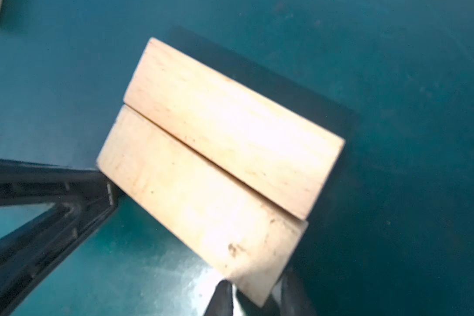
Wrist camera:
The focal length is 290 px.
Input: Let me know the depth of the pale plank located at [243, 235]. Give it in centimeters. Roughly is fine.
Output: 9 centimeters
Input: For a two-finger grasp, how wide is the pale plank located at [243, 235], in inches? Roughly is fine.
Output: 1 inch
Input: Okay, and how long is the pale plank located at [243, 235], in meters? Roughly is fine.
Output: 0.07 meters
